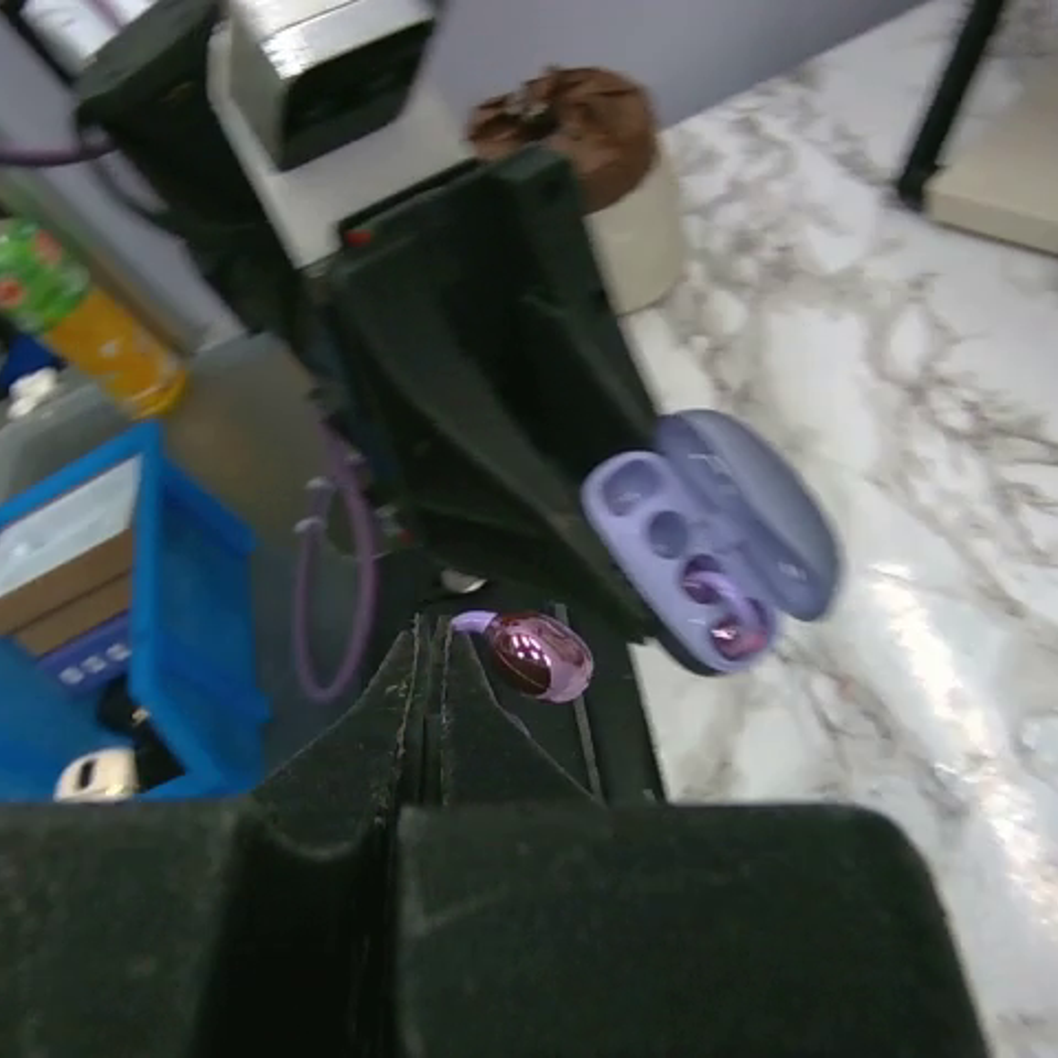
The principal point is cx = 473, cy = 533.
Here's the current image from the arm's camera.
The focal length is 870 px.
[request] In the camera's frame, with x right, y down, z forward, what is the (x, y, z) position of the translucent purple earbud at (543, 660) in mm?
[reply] [11, 21, 141]
